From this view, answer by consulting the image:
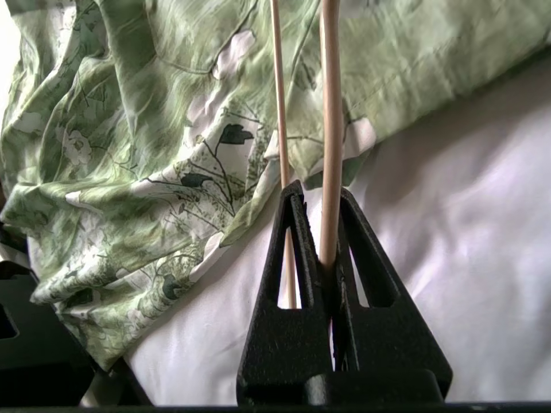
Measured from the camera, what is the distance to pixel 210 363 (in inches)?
11.02

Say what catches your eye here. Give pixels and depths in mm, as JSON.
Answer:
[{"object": "shirt", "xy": [147, 143], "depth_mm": 309}]

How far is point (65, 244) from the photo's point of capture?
1.407ft

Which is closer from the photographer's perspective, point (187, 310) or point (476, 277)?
point (476, 277)

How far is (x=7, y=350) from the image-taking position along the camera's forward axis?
0.386 metres

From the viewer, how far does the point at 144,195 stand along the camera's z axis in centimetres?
30.1

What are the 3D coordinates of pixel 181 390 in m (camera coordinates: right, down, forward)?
(-0.077, 0.152, 0.304)

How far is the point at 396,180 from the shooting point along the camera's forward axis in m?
0.184

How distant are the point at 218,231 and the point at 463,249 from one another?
168mm

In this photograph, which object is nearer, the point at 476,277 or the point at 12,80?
the point at 476,277

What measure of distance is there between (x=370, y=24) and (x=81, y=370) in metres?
0.452

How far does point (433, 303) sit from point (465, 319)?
15 mm

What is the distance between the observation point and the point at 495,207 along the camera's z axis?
15.6 centimetres

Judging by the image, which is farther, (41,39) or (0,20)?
(0,20)

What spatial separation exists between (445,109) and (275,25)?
12.2cm

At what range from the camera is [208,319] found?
0.281 meters

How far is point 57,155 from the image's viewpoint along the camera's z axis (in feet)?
1.308

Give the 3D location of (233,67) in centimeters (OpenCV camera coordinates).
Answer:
(-3.0, -9.9, 26.2)
